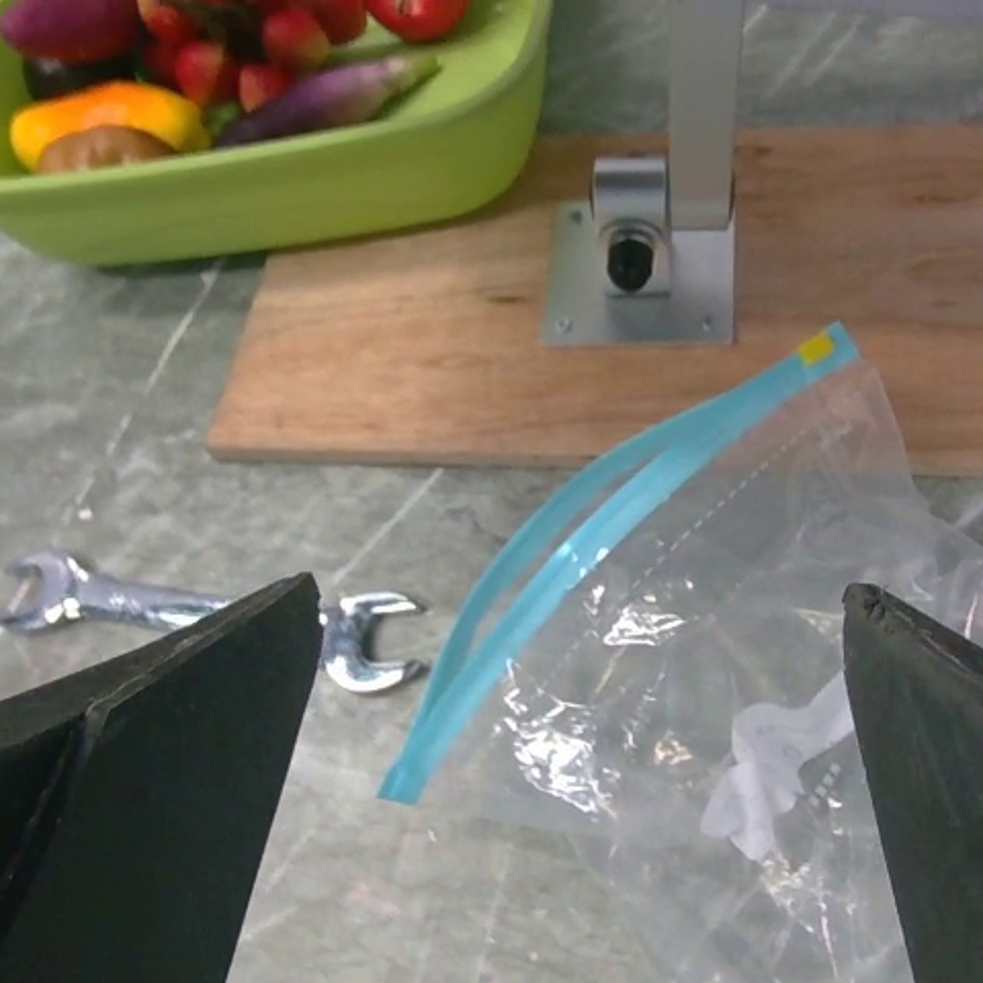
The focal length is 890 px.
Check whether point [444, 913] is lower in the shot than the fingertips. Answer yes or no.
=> Yes.
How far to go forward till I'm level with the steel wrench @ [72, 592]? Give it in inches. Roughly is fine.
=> The forward offset of the steel wrench @ [72, 592] from the gripper's fingertips along the gripper's pointing direction is 6 inches.
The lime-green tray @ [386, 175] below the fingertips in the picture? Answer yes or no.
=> No.
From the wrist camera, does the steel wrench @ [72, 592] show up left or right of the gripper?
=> The steel wrench @ [72, 592] lies to the gripper's left.
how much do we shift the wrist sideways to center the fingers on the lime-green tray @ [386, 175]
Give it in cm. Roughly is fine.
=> Compared with the fingertips, the lime-green tray @ [386, 175] sits off to the side by 11 centimetres left.
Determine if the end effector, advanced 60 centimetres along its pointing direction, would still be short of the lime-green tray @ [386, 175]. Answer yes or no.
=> No.
